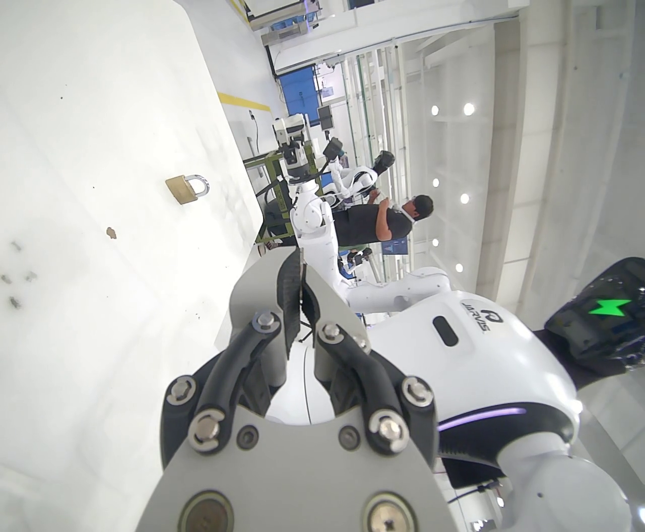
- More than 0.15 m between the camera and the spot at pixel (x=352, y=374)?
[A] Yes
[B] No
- [B] No
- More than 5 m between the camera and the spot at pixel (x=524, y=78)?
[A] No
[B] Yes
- [A] No
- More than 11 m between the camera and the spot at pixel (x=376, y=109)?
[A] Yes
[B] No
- [B] No
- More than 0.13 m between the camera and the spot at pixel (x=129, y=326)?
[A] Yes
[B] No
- [A] Yes
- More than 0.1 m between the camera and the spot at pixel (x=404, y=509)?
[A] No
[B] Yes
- [A] No
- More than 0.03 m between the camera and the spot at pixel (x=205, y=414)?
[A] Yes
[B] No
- [A] Yes
